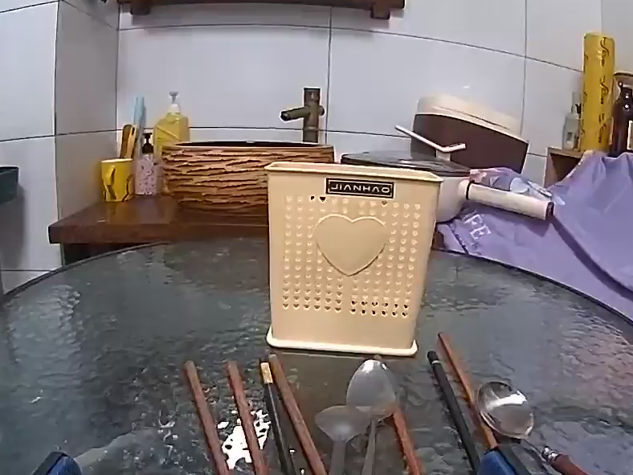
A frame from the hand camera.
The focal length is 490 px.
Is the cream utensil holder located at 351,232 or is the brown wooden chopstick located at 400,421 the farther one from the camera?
cream utensil holder
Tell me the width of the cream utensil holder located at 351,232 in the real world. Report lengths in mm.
130
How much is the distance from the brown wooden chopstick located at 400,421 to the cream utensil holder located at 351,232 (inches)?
6.1
